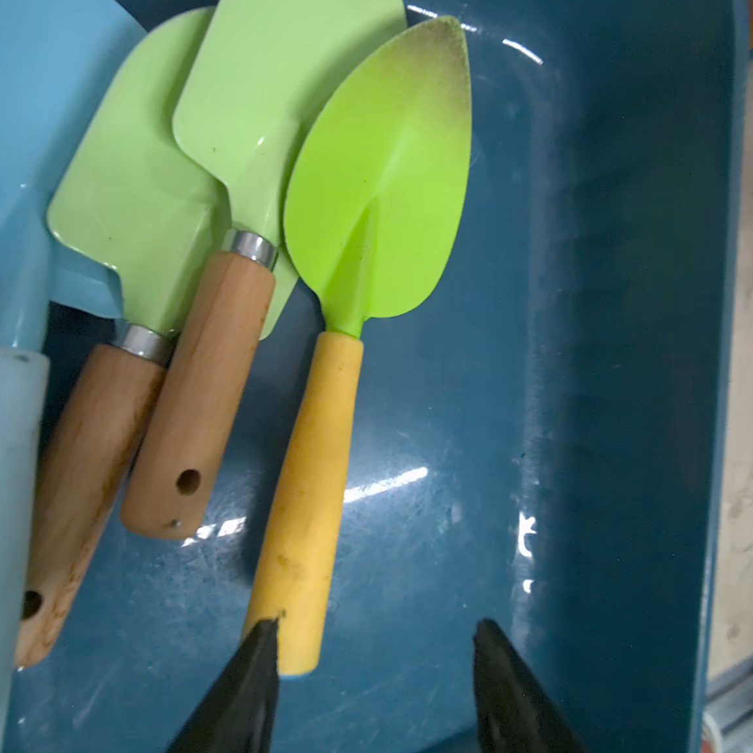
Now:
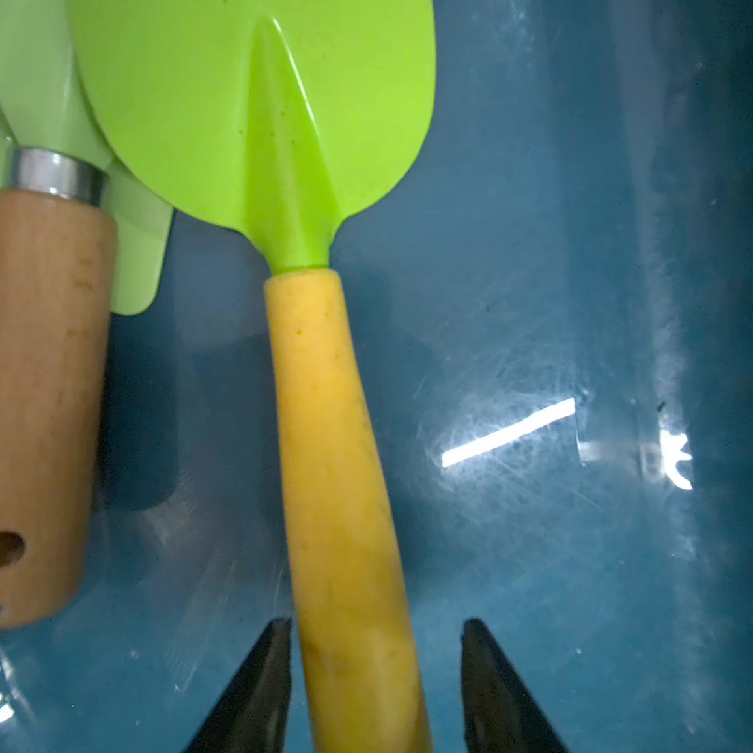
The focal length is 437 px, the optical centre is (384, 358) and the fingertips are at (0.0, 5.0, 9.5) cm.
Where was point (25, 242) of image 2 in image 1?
[239, 286]
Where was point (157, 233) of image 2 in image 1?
[284, 293]
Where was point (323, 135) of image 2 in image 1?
[378, 268]
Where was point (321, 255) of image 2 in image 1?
[358, 332]
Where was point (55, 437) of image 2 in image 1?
[228, 412]
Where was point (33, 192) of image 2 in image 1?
[247, 258]
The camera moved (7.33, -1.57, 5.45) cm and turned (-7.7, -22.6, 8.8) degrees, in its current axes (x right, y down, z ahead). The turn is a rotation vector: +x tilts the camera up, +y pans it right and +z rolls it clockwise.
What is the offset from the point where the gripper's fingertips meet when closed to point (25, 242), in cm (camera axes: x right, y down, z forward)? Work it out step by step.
Match in image 1: (239, 286)
Lens distortion: small
Without the rotation = (239, 286) rotated by (7.7, 22.6, -8.8) degrees = (401, 239)
Disparity in x = 401 - 25 = 376 px
Pixels from centre = 401 - 384 = 17 px
Depth = (focal length × move right - pixels from centre × move ahead) / disparity = (437 × 7.33 - 17 × 5.45) / 376 = (3203.21 - 92.65) / 376 = 3110.56 / 376 = 8.3 cm
Right of the camera = (x - centre x) × depth / focal length = (25 - 384) × 8.3 / 437 = -6.8 cm
Down from the camera = (y - centre y) × depth / focal length = (242 - 358) × 8.3 / 437 = -2.2 cm
From the fingertips = (right, down, depth) - fingertips = (-6.8, -2.2, 8.3) - (0.0, 5.0, 9.5) = (-6.8, -7.2, -1.2) cm
Is that point where the fingertips would close? no
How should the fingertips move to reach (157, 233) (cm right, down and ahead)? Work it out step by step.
Match in image 1: (284, 293)
Lens distortion: small
Without the rotation = (284, 293) rotated by (7.7, 22.6, -8.8) degrees = (444, 235)
Disparity in x = 444 - 157 = 287 px
Pixels from centre = 444 - 384 = 60 px
Depth = (focal length × move right - pixels from centre × move ahead) / disparity = (437 × 7.33 - 60 × 5.45) / 287 = (3203.21 - 327) / 287 = 2876.21 / 287 = 10.0 cm
Right of the camera ≈ -5.2 cm
Down from the camera ≈ -2.7 cm
From the fingertips = (right, down, depth) - fingertips = (-5.2, -2.7, 10.0) - (0.0, 5.0, 9.5) = (-5.2, -7.7, 0.5) cm
Is that point where the fingertips would close? no
